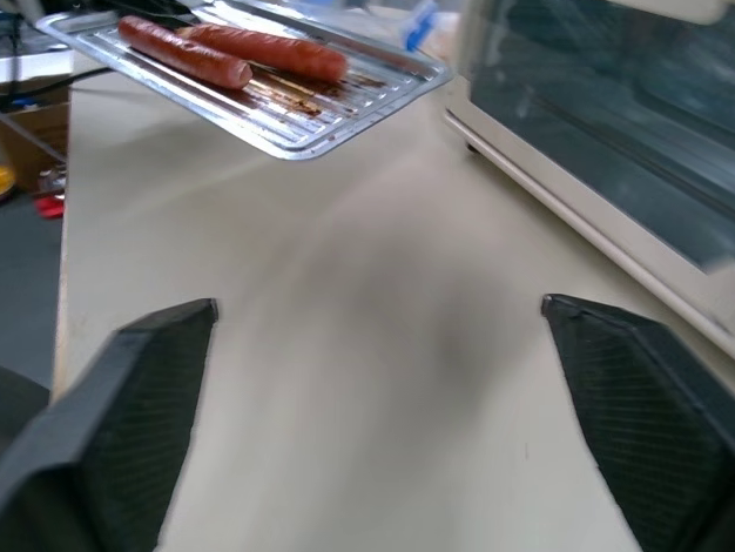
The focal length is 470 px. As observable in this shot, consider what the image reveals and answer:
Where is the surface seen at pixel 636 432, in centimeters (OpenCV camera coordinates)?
(4.1, 2.4, 7.0)

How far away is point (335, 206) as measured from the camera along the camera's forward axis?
0.31m

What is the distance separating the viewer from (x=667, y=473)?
0.210 ft

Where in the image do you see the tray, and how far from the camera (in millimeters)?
[289,109], 237 millimeters

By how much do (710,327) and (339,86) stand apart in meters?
0.23

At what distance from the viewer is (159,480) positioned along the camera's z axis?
7.0 centimetres

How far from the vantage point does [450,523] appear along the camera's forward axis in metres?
0.17

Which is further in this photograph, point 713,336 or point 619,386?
point 713,336

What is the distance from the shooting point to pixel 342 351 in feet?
0.74

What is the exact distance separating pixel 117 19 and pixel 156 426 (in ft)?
1.11

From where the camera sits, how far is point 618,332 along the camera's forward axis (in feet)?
0.25

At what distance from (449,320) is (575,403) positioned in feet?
0.51

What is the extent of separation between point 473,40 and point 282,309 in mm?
235

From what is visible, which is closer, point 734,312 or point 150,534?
point 150,534

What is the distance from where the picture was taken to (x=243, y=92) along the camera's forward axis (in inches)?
9.76

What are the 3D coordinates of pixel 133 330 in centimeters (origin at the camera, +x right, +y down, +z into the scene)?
(-3.8, 0.9, 7.4)

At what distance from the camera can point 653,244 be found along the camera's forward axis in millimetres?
253
